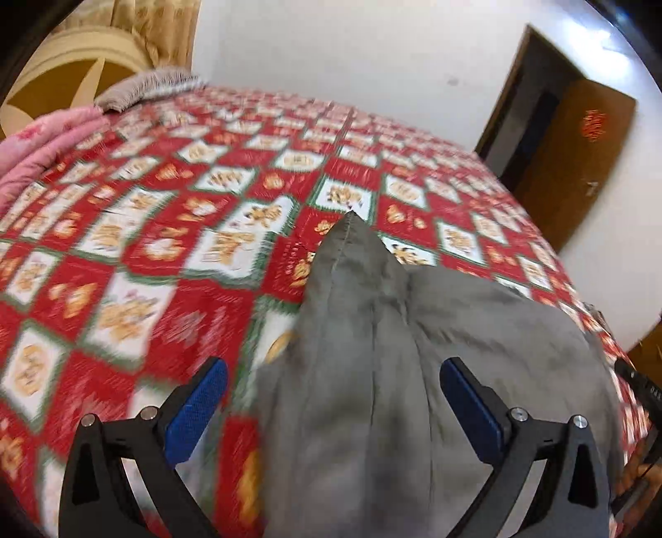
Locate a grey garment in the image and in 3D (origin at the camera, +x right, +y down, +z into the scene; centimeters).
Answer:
[372, 352], at (2.7, 4.4, 16.8)

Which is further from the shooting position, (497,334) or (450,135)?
(450,135)

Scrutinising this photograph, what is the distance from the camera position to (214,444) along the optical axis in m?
0.12

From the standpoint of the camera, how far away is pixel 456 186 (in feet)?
1.70

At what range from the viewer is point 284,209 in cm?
28.4

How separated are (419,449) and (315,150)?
18.88 inches

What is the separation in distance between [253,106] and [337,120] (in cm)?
27.5

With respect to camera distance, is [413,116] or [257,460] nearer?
[257,460]

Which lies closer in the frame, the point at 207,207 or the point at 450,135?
the point at 207,207

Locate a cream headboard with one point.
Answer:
(62, 70)

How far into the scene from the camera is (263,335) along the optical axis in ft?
0.58

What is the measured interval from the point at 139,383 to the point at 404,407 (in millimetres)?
174

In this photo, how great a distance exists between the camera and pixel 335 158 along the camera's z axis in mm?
430

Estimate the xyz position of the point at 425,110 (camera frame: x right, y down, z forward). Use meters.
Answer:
(0.725, -1.376, 1.592)

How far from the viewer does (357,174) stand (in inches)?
15.88

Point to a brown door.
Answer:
(571, 162)

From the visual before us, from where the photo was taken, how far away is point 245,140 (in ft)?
1.38

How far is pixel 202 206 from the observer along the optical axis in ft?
0.85

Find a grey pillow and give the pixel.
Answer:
[145, 87]

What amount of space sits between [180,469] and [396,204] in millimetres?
393

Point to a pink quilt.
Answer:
(49, 147)

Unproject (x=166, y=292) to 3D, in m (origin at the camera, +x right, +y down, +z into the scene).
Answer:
(-0.134, 0.006, 0.176)
